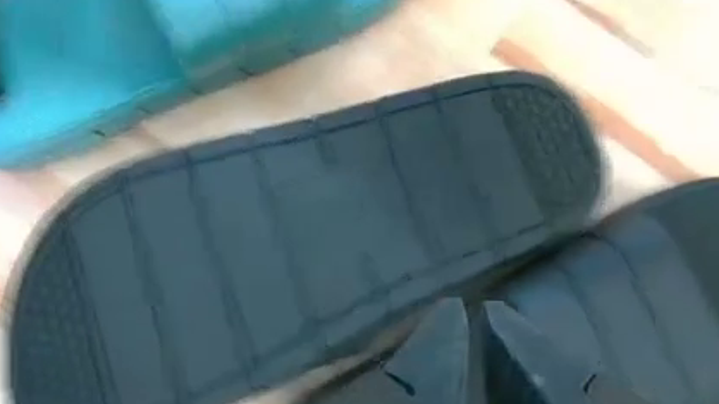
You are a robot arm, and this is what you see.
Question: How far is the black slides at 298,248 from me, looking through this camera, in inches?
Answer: Roughly 8.3 in.

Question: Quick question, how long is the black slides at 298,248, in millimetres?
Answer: around 244 mm

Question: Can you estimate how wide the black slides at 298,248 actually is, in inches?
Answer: Just about 3.6 in.

